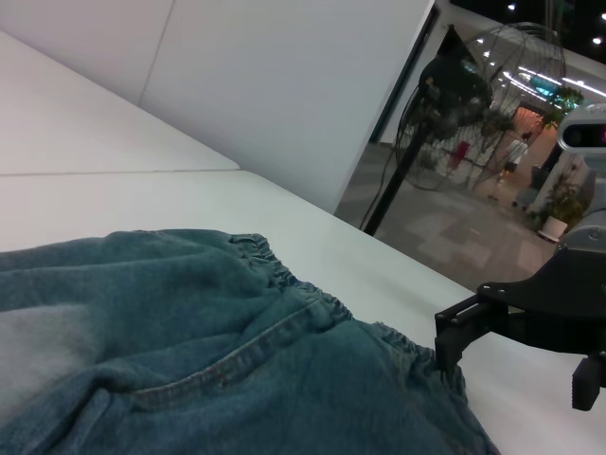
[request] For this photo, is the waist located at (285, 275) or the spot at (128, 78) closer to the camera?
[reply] waist located at (285, 275)
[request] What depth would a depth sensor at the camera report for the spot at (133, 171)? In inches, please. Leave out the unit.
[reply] 25.1
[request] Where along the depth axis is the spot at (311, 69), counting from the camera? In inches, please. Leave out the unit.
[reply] 33.9
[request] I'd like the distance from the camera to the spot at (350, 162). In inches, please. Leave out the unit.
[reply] 34.0
